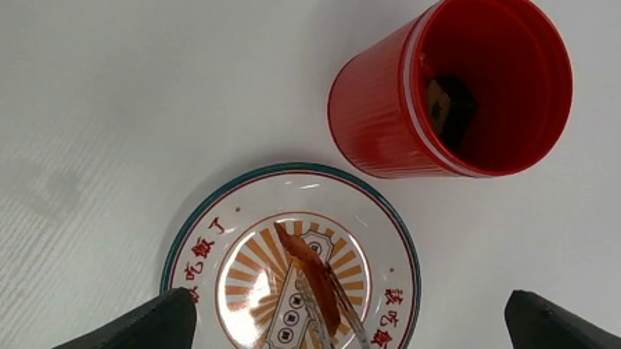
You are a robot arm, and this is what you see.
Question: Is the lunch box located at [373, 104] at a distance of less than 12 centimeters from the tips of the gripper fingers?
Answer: No.

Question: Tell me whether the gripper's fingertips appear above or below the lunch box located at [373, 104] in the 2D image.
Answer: Below.

